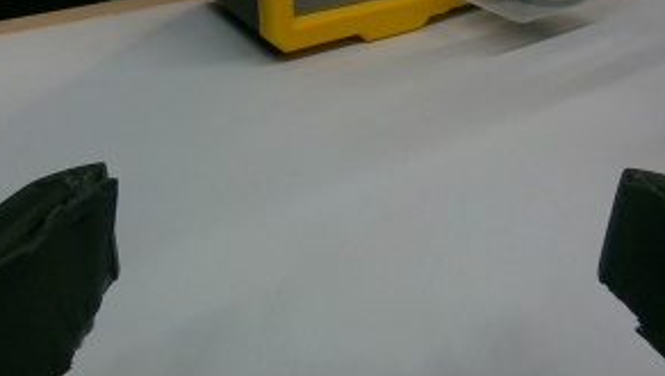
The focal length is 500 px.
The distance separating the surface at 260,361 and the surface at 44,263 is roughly 10.6 centimetres.
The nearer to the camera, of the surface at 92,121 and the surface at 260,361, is the surface at 260,361.
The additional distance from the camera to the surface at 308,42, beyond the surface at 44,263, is 25.9 centimetres.
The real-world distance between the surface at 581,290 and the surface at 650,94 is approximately 17.7 centimetres.
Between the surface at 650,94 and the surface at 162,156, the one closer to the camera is the surface at 162,156.
